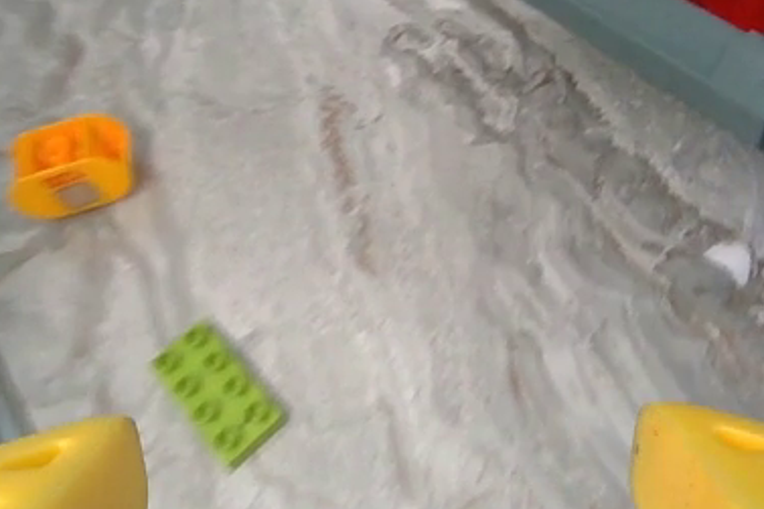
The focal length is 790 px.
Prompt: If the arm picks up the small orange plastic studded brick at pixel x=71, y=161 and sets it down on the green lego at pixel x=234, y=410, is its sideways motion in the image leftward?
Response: no

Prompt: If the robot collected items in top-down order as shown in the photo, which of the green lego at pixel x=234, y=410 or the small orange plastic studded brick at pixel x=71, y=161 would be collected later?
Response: the green lego

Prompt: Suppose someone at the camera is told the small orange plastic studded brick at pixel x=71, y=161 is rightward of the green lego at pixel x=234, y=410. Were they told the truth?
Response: no

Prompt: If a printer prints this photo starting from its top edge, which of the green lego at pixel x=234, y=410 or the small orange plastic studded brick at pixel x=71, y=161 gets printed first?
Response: the small orange plastic studded brick

